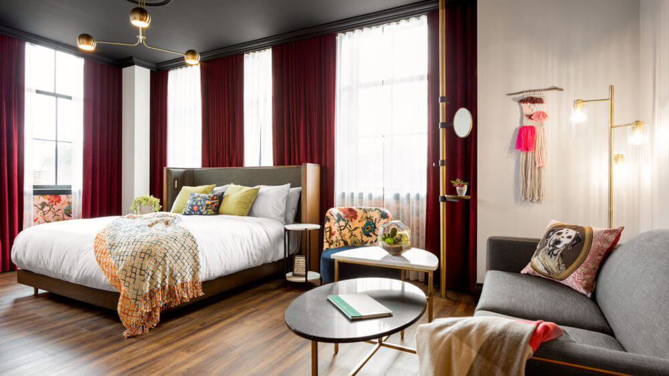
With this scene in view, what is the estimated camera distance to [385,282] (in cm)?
207

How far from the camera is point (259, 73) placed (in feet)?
15.0

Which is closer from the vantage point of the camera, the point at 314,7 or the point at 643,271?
the point at 643,271

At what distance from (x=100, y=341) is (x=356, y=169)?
8.83 feet

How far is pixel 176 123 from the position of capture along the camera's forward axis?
5227mm

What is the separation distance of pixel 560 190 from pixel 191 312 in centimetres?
305

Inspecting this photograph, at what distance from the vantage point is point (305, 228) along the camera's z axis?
3.34 metres

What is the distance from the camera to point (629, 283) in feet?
4.65

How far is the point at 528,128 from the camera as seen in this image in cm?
285

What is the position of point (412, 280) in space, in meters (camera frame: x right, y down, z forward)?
(0.81, 0.97, 3.67)

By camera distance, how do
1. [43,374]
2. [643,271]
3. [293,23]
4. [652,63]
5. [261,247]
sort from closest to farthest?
[643,271] → [43,374] → [652,63] → [261,247] → [293,23]

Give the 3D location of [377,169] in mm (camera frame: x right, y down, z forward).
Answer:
(467, -203, 3822)

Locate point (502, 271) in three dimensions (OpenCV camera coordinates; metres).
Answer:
(1.09, 0.54, 2.29)

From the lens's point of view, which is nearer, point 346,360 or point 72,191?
point 346,360

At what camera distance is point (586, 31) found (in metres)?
2.69

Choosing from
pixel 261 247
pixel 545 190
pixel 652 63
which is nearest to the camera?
pixel 652 63

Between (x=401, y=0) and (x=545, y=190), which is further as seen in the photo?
(x=401, y=0)

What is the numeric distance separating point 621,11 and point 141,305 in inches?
155

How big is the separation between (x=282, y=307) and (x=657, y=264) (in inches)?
92.9

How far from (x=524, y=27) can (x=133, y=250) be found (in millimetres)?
3422

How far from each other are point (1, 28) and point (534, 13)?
5.55 metres

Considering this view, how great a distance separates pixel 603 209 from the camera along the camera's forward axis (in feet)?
8.67

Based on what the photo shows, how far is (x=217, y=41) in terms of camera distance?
4527 millimetres
